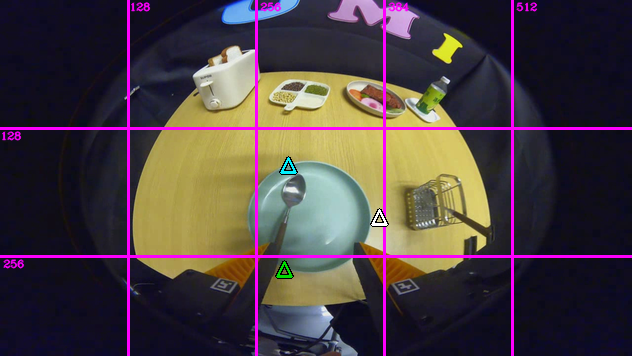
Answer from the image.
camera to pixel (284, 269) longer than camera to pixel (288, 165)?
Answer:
nope
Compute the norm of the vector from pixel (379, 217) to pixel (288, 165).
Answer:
approximately 20.9cm
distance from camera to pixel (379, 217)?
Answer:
approximately 29.9cm
